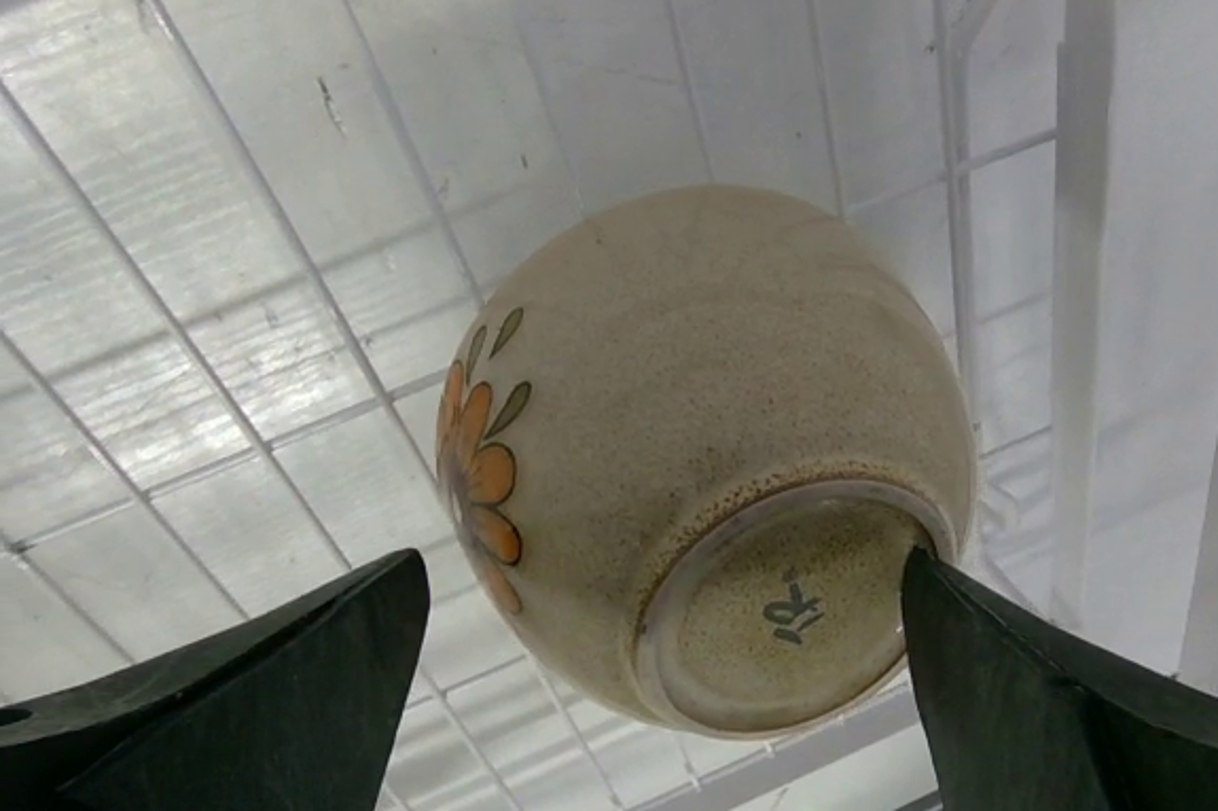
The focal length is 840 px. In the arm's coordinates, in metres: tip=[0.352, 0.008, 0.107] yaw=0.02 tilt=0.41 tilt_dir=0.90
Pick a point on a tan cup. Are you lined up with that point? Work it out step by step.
Tan cup: at (704, 426)
Going straight down, the gripper lands at: (659, 573)
Gap right in the picture ≈ 0.007 m
Gap up in the picture ≈ 0.033 m
Picture right, in the arm's axes = (cos(yaw), sin(yaw)) = (cos(0.02), sin(0.02)) = (1.000, 0.020)
Picture up, in the arm's axes = (-sin(yaw), cos(yaw)) = (-0.020, 1.000)
Move = gap right · picture right + gap up · picture up = 0.007 · (1.000, 0.020) + 0.033 · (-0.020, 1.000) = (0.006, 0.033) m
New position = tip + move = (0.352, 0.008) + (0.006, 0.033) = (0.358, 0.041) m
Length of the move = √(0.006² + 0.033²) = 0.034 m
Lined up (within 0.02 m)? 0.034 ≥ 0.02, so no
